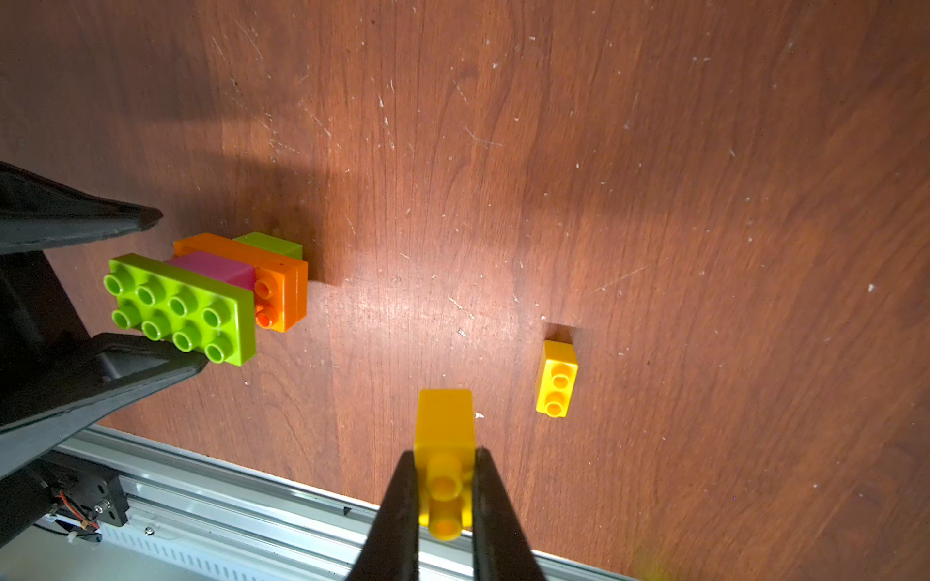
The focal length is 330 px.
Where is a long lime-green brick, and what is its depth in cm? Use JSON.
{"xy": [176, 279], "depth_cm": 13.7}
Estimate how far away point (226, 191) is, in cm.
19.2
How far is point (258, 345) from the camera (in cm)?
23.0
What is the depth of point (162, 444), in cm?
31.8
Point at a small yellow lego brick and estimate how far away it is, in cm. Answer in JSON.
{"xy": [557, 376], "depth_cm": 16.0}
